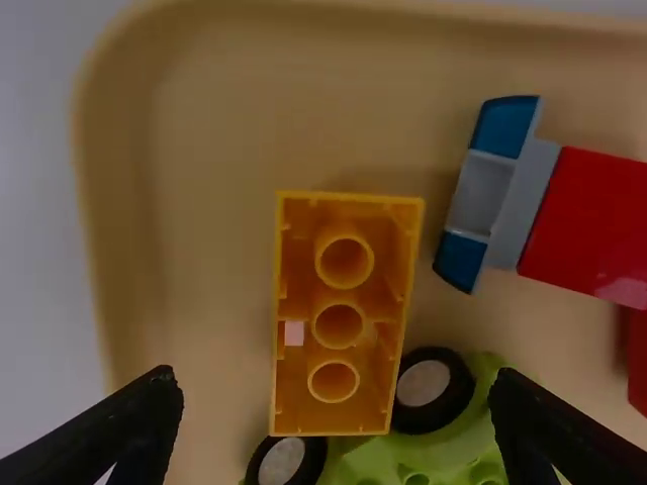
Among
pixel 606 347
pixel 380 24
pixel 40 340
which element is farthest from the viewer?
pixel 606 347

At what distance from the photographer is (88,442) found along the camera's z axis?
6.1cm

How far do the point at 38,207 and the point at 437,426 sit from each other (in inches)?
4.99

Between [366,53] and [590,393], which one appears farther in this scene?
[590,393]

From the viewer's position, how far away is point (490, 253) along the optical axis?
0.334 feet

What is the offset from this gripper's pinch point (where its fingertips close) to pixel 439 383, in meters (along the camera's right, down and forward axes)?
(0.032, 0.007, 0.025)

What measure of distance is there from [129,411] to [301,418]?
0.041m

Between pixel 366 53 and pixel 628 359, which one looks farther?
pixel 628 359

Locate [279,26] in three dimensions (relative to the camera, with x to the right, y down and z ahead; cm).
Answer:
(-1.2, -5.2, 9.2)

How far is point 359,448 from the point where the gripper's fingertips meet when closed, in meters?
0.030

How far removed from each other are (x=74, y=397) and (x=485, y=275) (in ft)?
0.438

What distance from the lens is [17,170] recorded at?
0.100m

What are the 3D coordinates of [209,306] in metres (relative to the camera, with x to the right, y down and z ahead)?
(-0.036, 0.018, 0.115)

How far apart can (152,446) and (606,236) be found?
113mm

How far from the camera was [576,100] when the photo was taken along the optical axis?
106 millimetres

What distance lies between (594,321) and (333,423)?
0.314ft

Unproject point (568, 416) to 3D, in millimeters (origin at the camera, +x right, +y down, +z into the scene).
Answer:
(41, 30, 68)

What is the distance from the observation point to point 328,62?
9.7 centimetres

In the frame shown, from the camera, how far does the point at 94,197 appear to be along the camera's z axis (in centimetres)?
9.7

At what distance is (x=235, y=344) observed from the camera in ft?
0.394

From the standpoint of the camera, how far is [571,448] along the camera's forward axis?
6.4 centimetres

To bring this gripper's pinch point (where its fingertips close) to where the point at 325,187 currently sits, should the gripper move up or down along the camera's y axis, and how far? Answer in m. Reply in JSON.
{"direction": "up", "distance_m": 0.050}

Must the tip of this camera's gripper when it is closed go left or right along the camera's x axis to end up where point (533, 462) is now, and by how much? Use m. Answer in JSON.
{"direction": "right", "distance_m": 0.041}

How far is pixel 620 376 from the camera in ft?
0.459

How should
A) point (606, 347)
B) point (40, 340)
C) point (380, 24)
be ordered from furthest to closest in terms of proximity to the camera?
point (606, 347) > point (40, 340) > point (380, 24)

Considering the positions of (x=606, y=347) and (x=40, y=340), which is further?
(x=606, y=347)

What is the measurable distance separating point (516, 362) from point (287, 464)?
0.269 ft
